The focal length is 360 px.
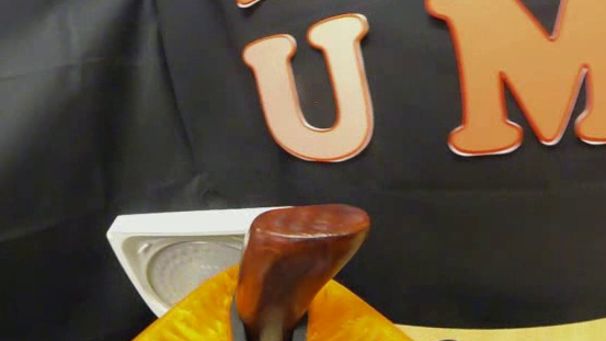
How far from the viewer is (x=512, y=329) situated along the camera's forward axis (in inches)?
21.07

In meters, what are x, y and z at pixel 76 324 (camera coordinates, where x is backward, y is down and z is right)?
(-0.818, 0.577, -0.654)

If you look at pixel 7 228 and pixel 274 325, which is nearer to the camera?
pixel 274 325

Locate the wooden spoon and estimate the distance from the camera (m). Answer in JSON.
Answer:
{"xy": [293, 265], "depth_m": 0.087}

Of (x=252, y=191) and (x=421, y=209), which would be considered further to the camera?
(x=252, y=191)

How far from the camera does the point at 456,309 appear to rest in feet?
1.993

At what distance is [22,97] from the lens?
63.6cm

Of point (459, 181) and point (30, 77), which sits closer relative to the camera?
point (459, 181)

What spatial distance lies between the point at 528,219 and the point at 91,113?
0.997m

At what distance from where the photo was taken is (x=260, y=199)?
2.726 feet

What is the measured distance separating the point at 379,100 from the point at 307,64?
0.168 meters

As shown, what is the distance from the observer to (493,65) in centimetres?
45.5

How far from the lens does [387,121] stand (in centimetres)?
57.9

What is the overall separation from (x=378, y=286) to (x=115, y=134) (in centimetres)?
76.7

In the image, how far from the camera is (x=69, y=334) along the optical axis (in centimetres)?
78.2

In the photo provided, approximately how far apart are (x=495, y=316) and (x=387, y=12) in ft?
2.196

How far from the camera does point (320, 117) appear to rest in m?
0.658

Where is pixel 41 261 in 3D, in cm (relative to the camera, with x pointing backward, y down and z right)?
(-73.1, 32.1, -68.2)
